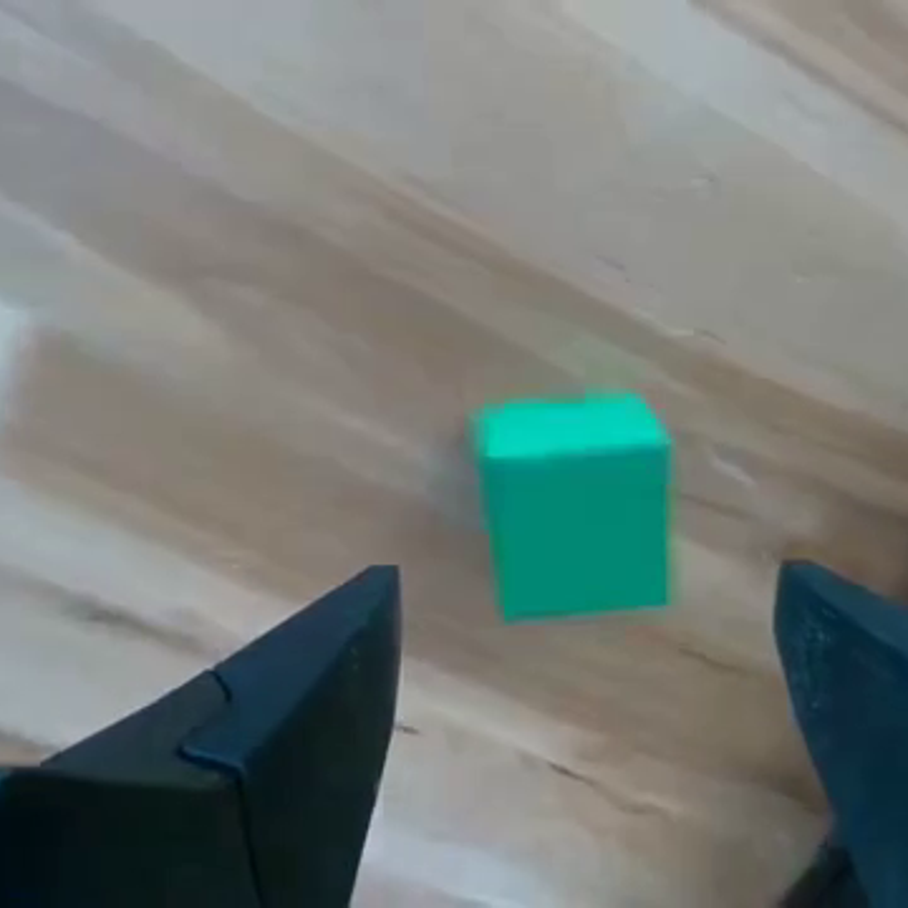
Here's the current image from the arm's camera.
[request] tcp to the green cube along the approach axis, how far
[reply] ~2.9 cm
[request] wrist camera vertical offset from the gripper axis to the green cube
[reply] Up 0.9 cm
